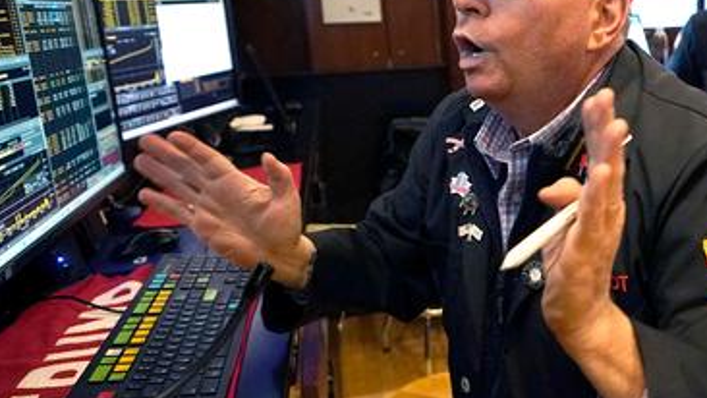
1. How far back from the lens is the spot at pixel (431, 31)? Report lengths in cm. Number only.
297.6
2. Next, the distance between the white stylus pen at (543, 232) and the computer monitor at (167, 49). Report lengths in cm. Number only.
125.7
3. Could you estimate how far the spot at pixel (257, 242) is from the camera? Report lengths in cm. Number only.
91.4
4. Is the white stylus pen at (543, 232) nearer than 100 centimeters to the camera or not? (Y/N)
Y
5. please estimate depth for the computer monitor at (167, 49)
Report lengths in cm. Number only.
164.2
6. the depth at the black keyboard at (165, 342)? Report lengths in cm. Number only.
83.9
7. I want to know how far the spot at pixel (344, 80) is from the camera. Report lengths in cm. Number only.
285.0
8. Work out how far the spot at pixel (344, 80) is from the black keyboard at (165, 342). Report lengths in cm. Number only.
207.5
